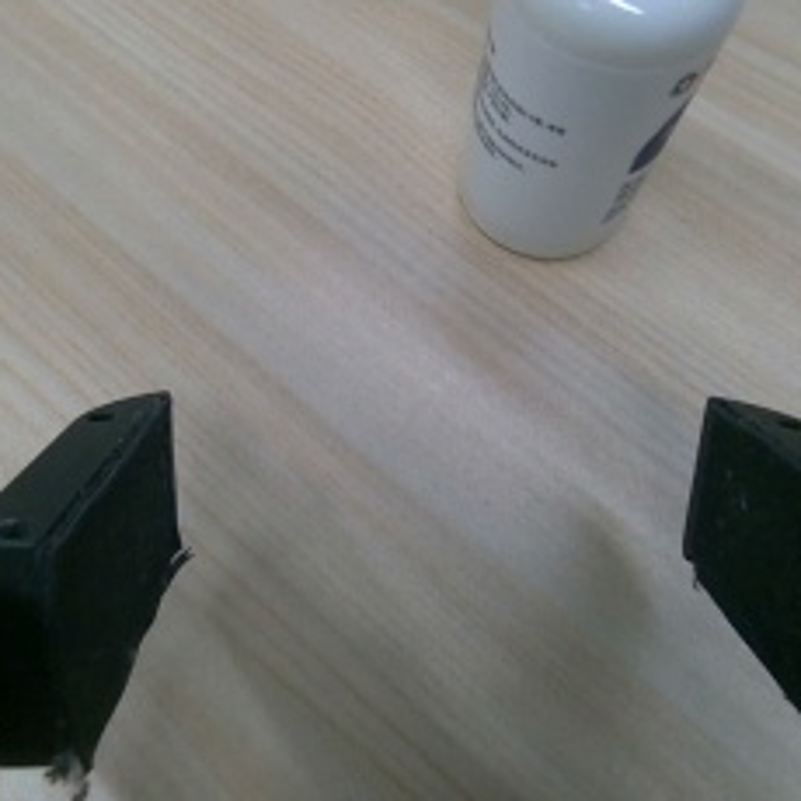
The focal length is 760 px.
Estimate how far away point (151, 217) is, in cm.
13.7
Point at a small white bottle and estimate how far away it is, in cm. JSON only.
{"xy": [607, 33], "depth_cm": 9.2}
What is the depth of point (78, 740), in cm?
6.6
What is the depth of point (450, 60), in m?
0.154
